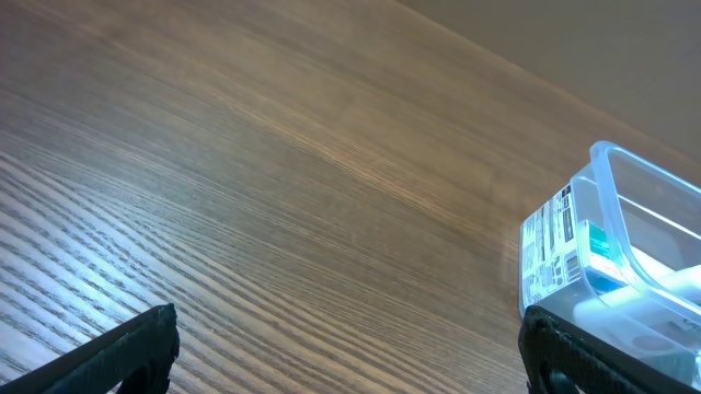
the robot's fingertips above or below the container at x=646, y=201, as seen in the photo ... below
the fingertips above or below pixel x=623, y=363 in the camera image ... above
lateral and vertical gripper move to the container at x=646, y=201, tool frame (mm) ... right 235, then down 54
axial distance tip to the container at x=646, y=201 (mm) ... 179
